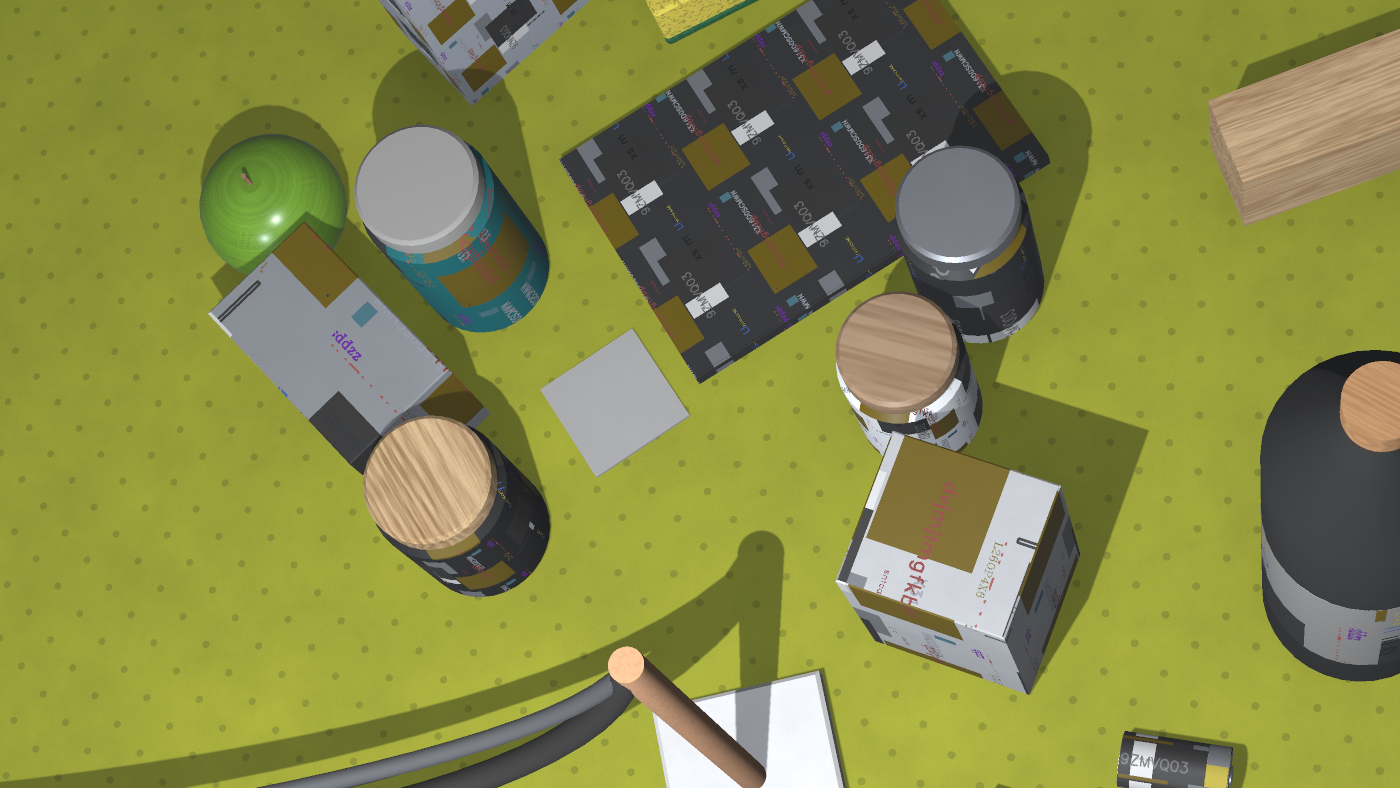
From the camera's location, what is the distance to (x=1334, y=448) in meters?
1.032

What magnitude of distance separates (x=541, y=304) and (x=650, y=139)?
102mm

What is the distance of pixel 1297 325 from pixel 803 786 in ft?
1.069

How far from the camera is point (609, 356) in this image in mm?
1398

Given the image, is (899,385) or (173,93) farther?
(173,93)

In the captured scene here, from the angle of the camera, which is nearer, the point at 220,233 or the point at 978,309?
the point at 978,309

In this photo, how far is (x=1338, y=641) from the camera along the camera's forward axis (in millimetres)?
1204

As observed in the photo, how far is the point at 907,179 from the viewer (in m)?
1.267

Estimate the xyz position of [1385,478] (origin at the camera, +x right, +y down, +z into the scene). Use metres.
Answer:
(0.255, 0.031, 1.027)

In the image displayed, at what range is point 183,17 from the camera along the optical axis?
4.939 feet

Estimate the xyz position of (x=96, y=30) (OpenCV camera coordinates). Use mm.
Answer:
(-331, -199, 1514)

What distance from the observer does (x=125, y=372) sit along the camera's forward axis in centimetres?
145.1

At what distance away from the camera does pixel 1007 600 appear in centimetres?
119.1

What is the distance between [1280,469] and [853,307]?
0.354 metres

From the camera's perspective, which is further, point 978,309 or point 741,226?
point 741,226

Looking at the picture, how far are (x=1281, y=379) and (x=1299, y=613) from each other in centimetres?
17.1

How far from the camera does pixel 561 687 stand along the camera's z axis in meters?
1.355
